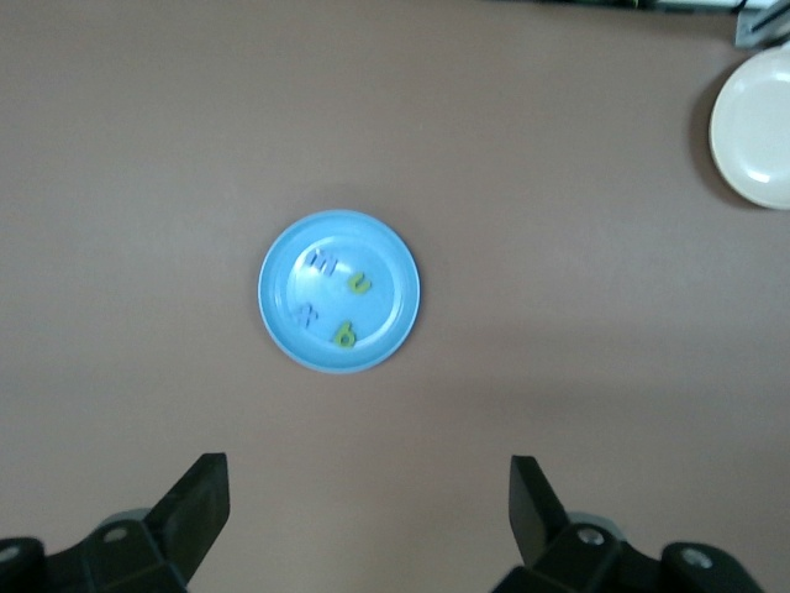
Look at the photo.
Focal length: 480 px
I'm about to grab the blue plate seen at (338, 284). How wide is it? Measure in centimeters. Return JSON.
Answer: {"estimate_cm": 19.9}
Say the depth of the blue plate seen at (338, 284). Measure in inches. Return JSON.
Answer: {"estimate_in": 24.1}
